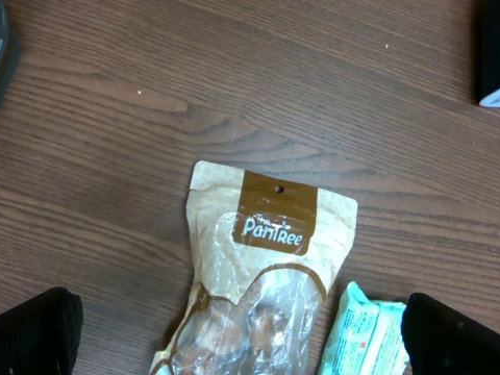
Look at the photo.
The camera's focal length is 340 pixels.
Between the teal packet at pixel (366, 352) and the PanTree snack pouch at pixel (273, 225), which has the smaller pixel column number, counting from the image's left edge: the teal packet at pixel (366, 352) or the PanTree snack pouch at pixel (273, 225)?
The PanTree snack pouch
Looking at this photo directly, which side of the picture is the teal packet at pixel (366, 352) on, left or right?
Right
Viewing this photo on a small screen that starts at the top and scrolls down, which of the PanTree snack pouch at pixel (273, 225) or the teal packet at pixel (366, 352) comes into view last?
The teal packet
Cutting away the image from the top down, is the PanTree snack pouch at pixel (273, 225) gone before the teal packet at pixel (366, 352)?
Yes
